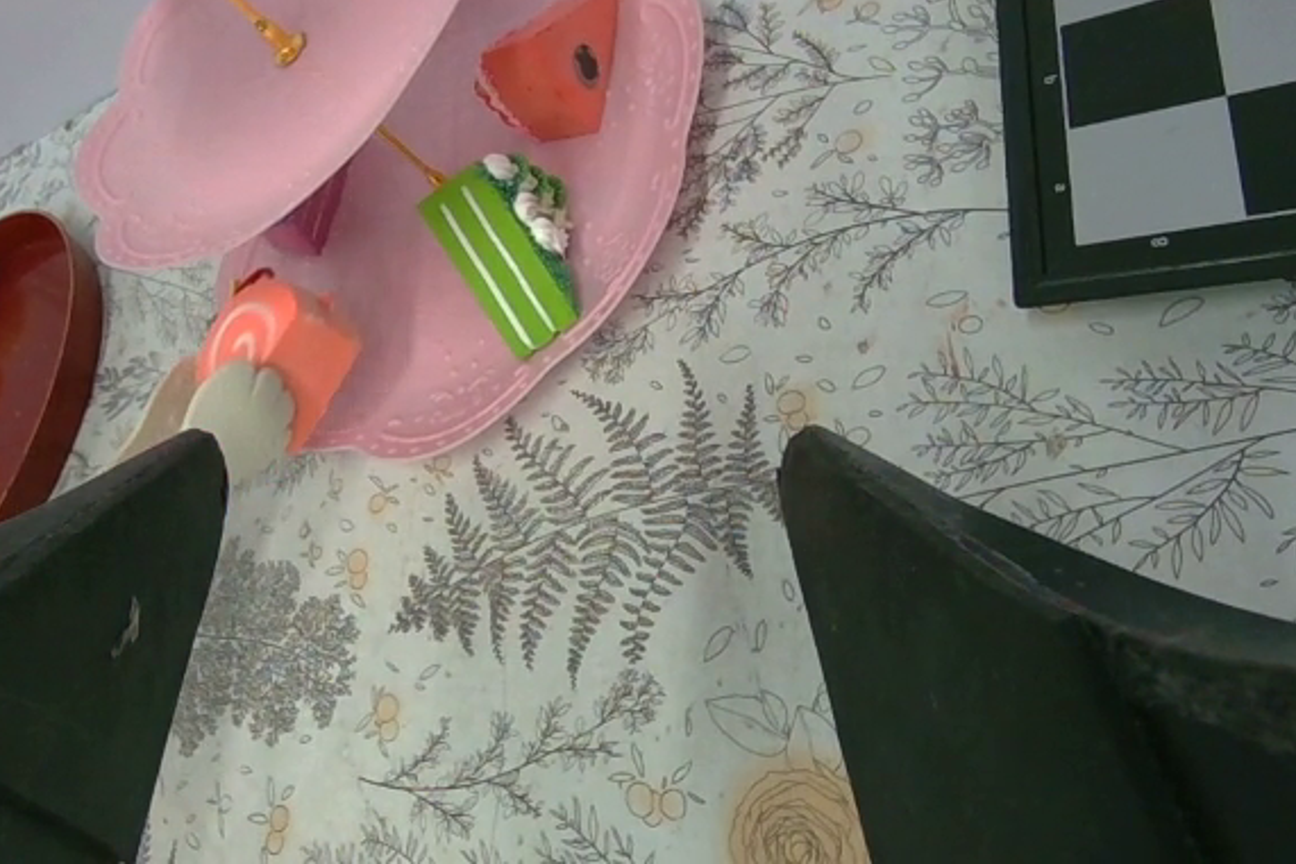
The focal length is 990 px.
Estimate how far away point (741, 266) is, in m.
0.336
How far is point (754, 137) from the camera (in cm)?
35.5
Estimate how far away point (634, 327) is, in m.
0.351
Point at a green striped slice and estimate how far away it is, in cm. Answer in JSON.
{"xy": [473, 223], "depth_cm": 36.2}
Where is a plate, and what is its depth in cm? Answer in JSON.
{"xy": [439, 382], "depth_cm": 39.3}
